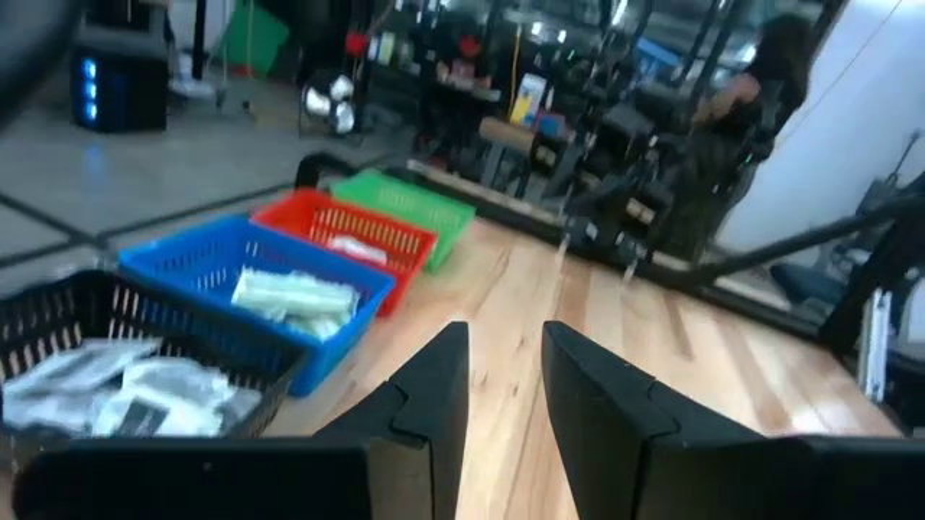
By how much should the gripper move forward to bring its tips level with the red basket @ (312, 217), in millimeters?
Approx. 396 millimeters.
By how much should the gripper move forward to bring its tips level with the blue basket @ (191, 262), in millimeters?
Approx. 236 millimeters.
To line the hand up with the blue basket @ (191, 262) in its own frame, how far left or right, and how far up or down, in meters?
Left 0.220 meters / down 0.064 meters.
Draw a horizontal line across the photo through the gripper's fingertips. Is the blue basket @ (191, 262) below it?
No.
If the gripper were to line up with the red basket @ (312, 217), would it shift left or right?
Left.
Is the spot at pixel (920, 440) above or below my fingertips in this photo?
Below.
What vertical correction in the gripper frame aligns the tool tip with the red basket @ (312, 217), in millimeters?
Down 69 millimeters.
